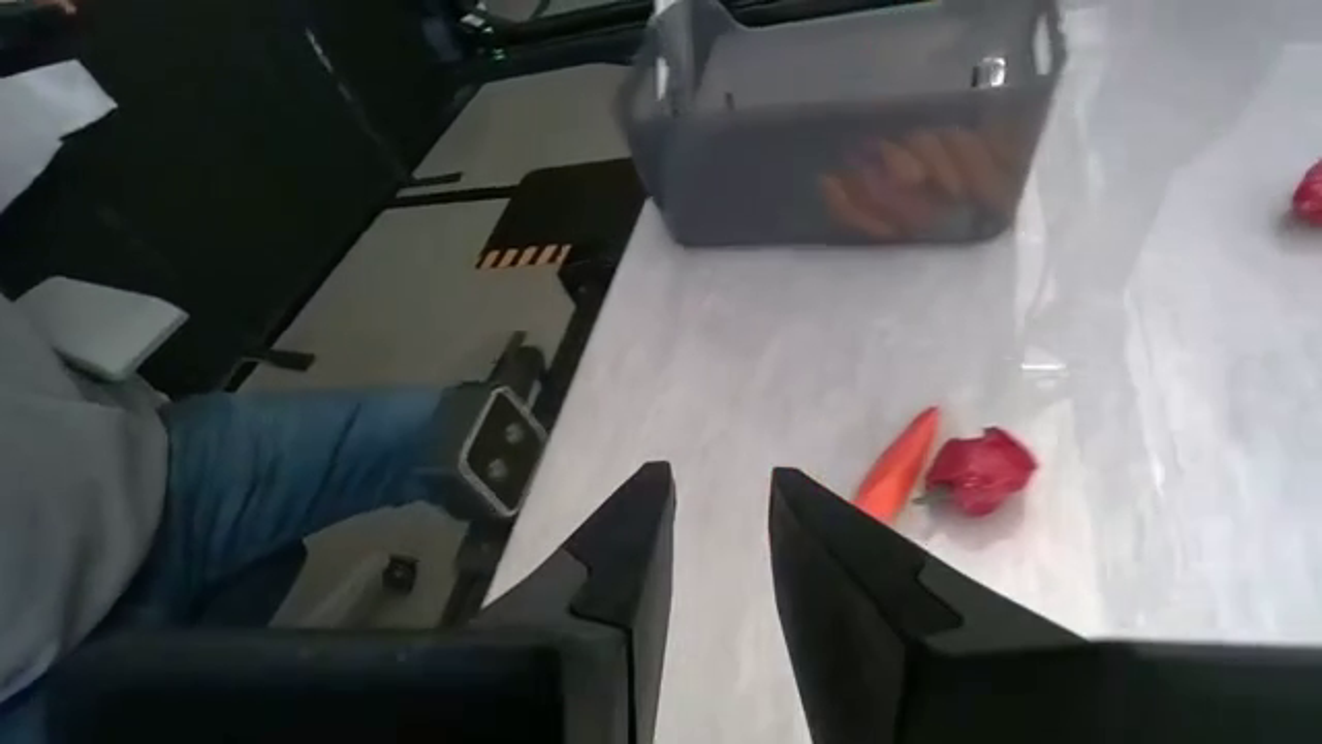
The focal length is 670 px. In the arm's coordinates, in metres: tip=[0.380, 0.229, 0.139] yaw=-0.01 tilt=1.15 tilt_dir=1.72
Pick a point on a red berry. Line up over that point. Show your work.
Red berry: pixel (982, 470)
Going straight down, the gripper lands at: (852, 728)
Offset right in the image ≈ 0.058 m
Offset up in the image ≈ 0.069 m
Image right, in the arm's axes = (cos(yaw), sin(yaw)) = (cos(-0.01), sin(-0.01)) = (1.000, -0.010)
Image up, in the arm's axes = (-sin(yaw), cos(yaw)) = (0.010, 1.000)
Move = offset right × image right + offset up × image up = 0.058 × (1.000, -0.010) + 0.069 × (0.010, 1.000) = (0.059, 0.068) m
Goal = tip + move = (0.380, 0.229) + (0.059, 0.068) = (0.439, 0.297) m
Distance to move = √(0.059² + 0.068²) = 0.090 m
Lined up before the move (within 0.02 m)? 0.090 ≥ 0.02, so no
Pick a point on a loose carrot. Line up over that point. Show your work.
Loose carrot: pixel (891, 466)
Going straight down, the gripper lands at: (852, 728)
Offset right in the image ≈ 0.031 m
Offset up in the image ≈ 0.081 m
Image right, in the arm's axes = (cos(yaw), sin(yaw)) = (cos(-0.01), sin(-0.01)) = (1.000, -0.010)
Image up, in the arm's axes = (-sin(yaw), cos(yaw)) = (0.010, 1.000)
Move = offset right × image right + offset up × image up = 0.031 × (1.000, -0.010) + 0.081 × (0.010, 1.000) = (0.032, 0.081) m
Goal = tip + move = (0.380, 0.229) + (0.032, 0.081) = (0.412, 0.310) m
Distance to move = √(0.032² + 0.081²) = 0.087 m
Lined up before the move (within 0.02 m)? 0.087 ≥ 0.02, so no
